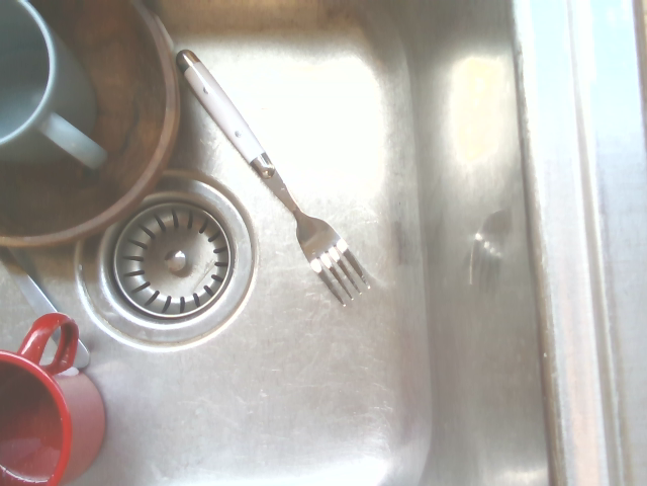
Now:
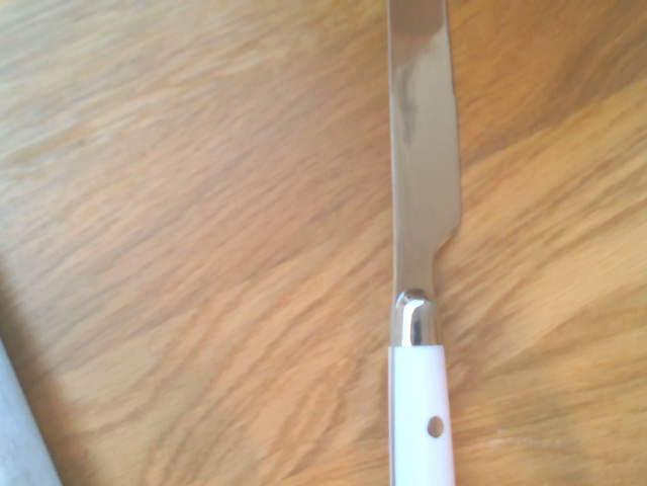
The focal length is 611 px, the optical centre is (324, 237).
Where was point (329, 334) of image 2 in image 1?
out of view
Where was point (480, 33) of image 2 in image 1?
out of view
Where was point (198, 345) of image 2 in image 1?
out of view
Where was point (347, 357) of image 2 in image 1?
out of view
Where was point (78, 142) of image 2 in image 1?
out of view
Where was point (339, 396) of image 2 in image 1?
out of view
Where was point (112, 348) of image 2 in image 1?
out of view
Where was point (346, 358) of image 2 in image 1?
out of view
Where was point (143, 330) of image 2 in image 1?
out of view
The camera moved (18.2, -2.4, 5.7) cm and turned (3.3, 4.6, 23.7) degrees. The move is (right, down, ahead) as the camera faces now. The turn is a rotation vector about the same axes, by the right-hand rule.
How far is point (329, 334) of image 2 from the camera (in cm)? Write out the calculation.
Same point in image 1: out of view, so can't triangulate
Estimated depth ≈ 16.8 cm
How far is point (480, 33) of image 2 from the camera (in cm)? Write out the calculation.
Same point in image 1: out of view, so can't triangulate
Estimated depth ≈ 18.2 cm
